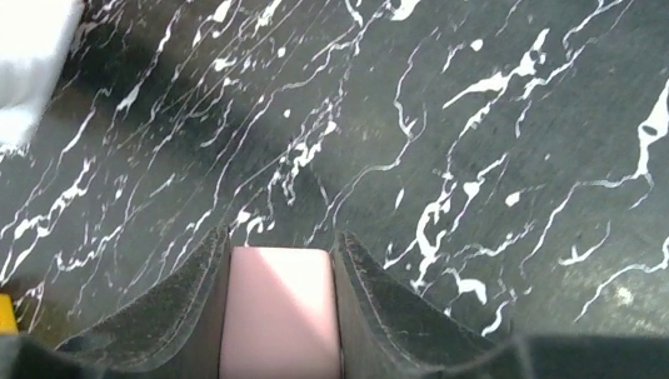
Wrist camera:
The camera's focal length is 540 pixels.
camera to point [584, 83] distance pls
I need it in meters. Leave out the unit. 0.273
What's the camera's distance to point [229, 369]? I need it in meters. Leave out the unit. 0.109
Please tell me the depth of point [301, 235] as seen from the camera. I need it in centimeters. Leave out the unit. 32.8
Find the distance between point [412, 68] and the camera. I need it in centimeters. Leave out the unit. 32.2
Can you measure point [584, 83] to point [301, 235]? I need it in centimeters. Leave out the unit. 17.2
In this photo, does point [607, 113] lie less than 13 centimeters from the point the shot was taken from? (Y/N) N
